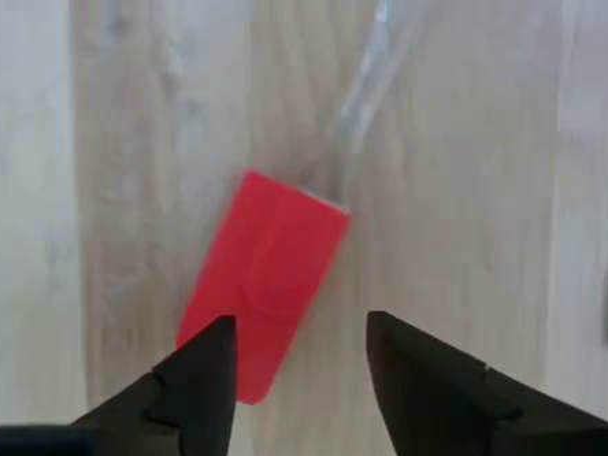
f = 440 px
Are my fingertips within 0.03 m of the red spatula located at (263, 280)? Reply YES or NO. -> YES
